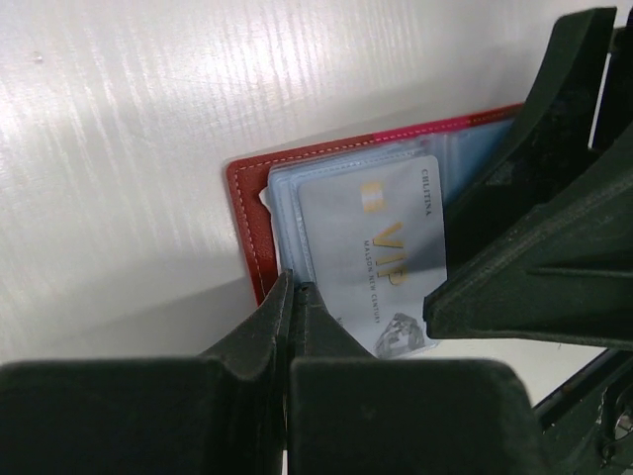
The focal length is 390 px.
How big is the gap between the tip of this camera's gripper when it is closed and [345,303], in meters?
0.018

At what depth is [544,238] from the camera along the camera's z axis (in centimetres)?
11.3

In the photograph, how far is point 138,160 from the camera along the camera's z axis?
0.122 metres

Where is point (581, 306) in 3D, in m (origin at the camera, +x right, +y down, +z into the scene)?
(0.083, 0.020, 0.122)

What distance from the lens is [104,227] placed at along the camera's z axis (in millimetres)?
121

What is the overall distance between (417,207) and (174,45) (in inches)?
3.94

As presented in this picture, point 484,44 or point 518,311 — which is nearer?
point 518,311

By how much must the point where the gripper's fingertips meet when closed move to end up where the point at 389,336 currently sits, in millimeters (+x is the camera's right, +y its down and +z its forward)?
(36, 21, 13)

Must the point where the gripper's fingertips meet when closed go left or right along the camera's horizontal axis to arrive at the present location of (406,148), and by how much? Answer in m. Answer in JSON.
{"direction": "right", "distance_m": 0.039}

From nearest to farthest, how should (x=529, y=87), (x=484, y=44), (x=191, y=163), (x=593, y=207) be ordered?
1. (x=593, y=207)
2. (x=191, y=163)
3. (x=484, y=44)
4. (x=529, y=87)

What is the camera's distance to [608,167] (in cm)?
10.7

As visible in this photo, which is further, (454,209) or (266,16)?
(454,209)

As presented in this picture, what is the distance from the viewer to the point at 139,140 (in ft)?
0.398

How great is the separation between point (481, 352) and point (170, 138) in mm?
203

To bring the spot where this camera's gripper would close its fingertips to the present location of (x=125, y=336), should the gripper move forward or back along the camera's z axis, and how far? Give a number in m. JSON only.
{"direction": "back", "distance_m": 0.019}

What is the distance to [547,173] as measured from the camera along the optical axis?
0.492ft

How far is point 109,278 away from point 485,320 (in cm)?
12.2

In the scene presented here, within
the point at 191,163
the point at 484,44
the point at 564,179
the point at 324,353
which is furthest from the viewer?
the point at 484,44

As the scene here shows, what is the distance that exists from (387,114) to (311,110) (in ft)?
0.119

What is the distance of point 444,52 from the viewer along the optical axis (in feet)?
0.563

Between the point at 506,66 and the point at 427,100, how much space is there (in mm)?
55

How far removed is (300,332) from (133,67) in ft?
0.308

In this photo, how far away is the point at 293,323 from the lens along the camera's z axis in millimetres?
100

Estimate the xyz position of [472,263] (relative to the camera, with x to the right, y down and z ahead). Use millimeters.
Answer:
(49, 7, 123)

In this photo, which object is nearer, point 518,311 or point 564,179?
point 518,311

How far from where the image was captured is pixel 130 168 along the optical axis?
0.122 metres

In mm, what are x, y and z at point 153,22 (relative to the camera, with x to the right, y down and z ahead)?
(-50, -67, 117)
